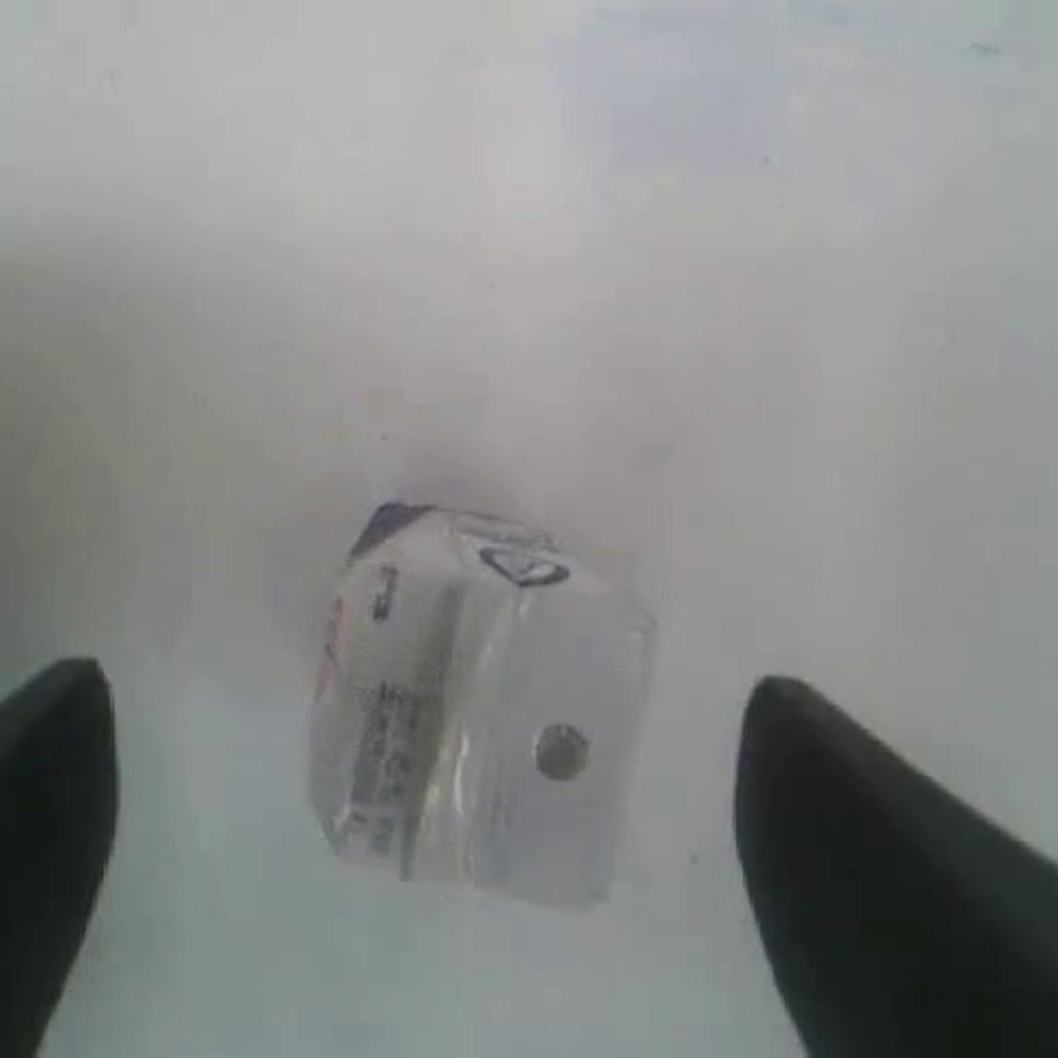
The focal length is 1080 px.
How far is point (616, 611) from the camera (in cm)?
15.3
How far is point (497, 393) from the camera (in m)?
0.262
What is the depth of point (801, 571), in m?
0.265
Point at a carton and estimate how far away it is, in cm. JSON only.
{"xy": [481, 706], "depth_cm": 15.1}
